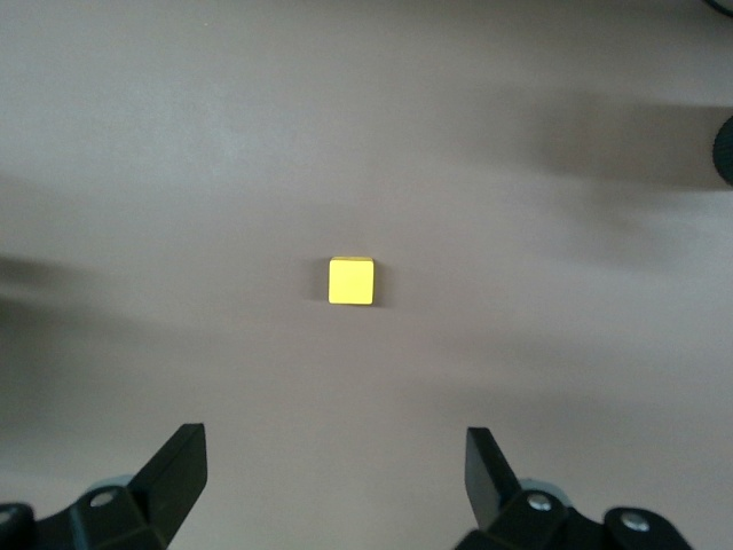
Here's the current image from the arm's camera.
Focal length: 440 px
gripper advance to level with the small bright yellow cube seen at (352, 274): 34 centimetres.
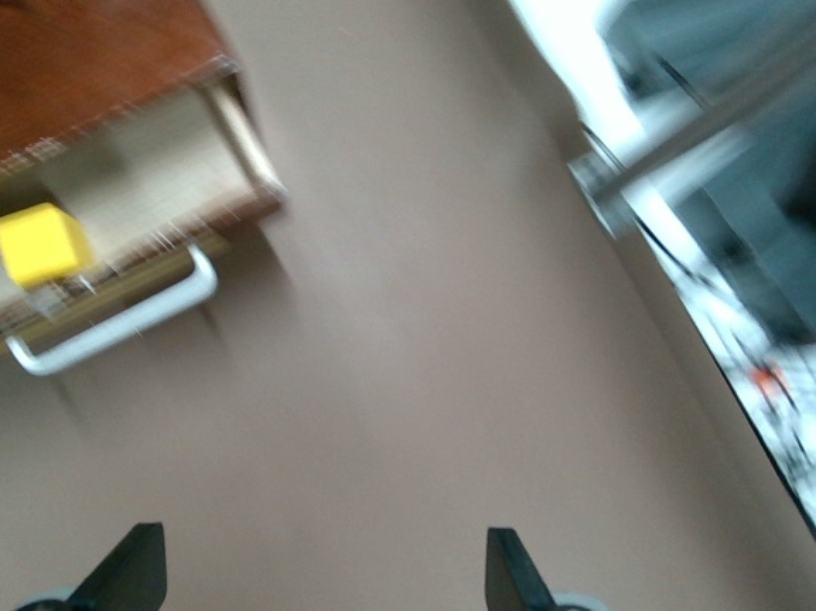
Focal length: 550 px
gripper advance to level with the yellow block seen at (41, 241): 26 centimetres.
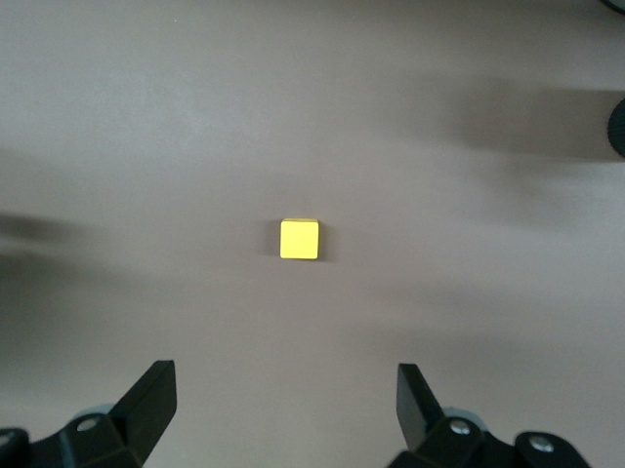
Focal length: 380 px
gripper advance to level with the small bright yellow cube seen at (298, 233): 34 centimetres.
